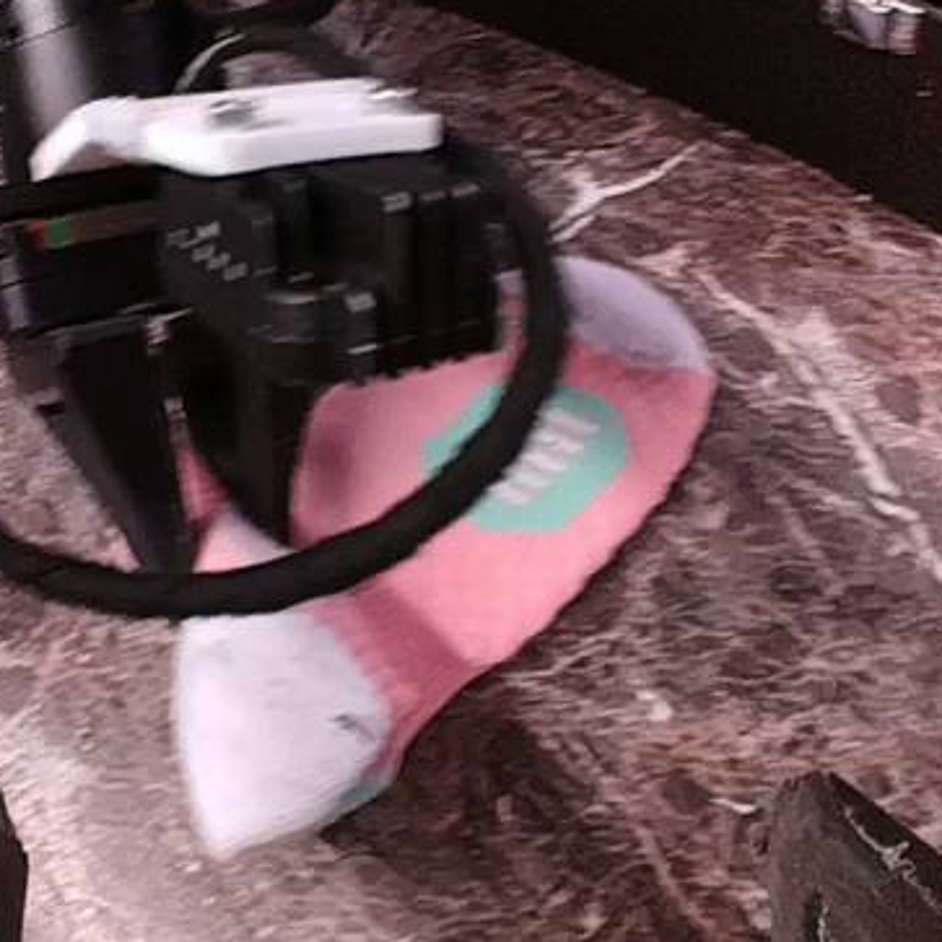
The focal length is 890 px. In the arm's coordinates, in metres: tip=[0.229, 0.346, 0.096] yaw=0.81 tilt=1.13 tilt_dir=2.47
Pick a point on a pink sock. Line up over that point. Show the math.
Pink sock: pixel (304, 704)
Where the gripper would land: (481, 908)
Error right in the image: about -0.025 m
Error up in the image: about 0.032 m
Image right, in the arm's axes = (cos(yaw), sin(yaw)) = (cos(0.81), sin(0.81)) = (0.689, 0.724)
Image up, in the arm's axes = (-sin(yaw), cos(yaw)) = (-0.724, 0.689)
Move = error right * image right + error up * image up = -0.025 * (0.689, 0.724) + 0.032 * (-0.724, 0.689) = (-0.040, 0.004) m
Goal = tip + move = (0.229, 0.346) + (-0.040, 0.004) = (0.189, 0.350) m
Length of the move = sqrt((-0.040)^2 + 0.004^2) = 0.040 m
Lined up before moving (within 0.02 m)? 0.040 >= 0.02, so no
